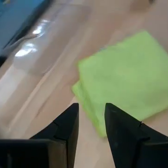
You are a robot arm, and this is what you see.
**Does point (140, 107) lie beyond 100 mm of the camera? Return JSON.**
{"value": true}

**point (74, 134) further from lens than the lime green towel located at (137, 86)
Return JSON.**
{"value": false}

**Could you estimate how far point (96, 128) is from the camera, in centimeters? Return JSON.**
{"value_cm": 24.8}

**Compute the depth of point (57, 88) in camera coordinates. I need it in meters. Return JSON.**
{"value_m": 0.310}

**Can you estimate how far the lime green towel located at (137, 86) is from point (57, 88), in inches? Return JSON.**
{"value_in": 6.1}

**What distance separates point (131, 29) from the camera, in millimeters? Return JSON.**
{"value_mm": 324}

